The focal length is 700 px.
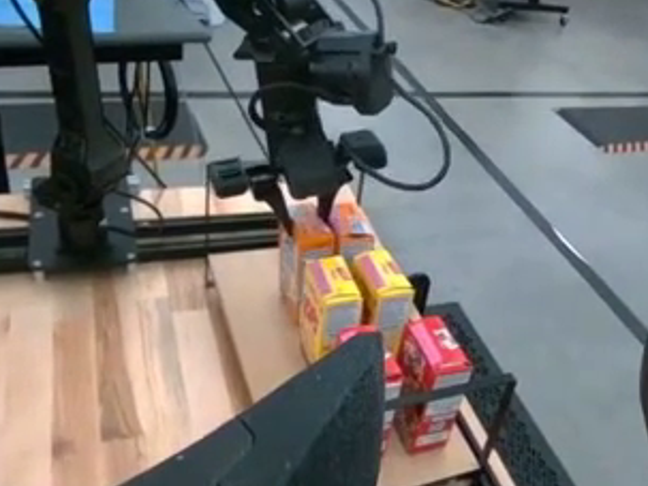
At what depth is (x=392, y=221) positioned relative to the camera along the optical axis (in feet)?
8.84

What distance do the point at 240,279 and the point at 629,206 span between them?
253.9cm

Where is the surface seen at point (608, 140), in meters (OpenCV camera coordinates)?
(1.521, -0.553, 3.513)

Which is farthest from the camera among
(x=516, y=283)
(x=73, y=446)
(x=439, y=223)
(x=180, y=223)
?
(x=439, y=223)

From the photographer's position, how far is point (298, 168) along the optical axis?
71.3 cm

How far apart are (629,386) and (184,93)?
7.882 feet

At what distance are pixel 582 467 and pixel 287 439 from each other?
1943 mm

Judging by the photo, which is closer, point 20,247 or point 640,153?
point 20,247

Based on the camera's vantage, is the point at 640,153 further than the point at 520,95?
No

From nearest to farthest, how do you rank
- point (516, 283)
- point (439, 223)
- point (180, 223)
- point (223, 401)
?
point (223, 401)
point (180, 223)
point (516, 283)
point (439, 223)

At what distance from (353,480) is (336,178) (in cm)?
63.9

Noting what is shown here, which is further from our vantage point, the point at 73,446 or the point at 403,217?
the point at 403,217

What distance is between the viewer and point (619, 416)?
1.94 meters

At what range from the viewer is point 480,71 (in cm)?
410.0

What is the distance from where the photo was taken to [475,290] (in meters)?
2.39

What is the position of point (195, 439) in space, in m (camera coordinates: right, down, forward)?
(-0.130, 0.207, 0.762)

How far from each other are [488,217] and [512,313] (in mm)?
601

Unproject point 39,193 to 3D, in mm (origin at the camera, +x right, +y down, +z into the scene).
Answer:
(-353, -62, 956)

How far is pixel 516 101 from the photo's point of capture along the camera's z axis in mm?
3808

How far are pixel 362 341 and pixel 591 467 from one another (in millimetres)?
1923

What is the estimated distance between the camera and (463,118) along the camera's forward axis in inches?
139.07

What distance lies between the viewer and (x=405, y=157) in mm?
3124

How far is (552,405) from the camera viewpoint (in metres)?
1.97
